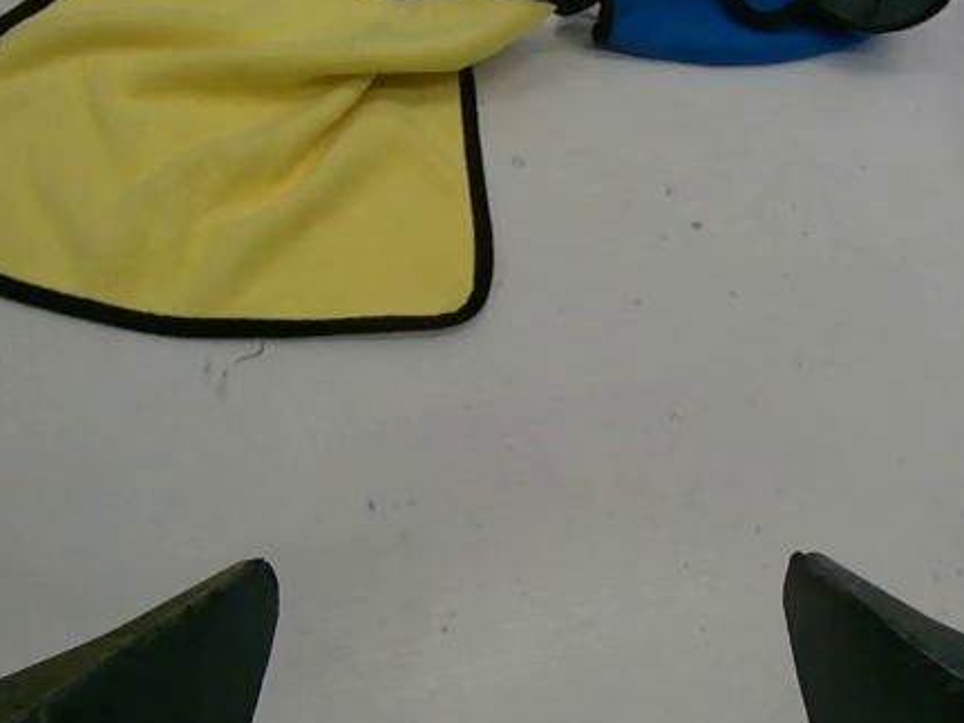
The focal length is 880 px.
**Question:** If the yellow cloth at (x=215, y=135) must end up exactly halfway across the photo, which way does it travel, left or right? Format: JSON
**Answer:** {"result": "right"}

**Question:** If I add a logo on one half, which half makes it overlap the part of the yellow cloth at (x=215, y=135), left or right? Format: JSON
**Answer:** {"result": "left"}

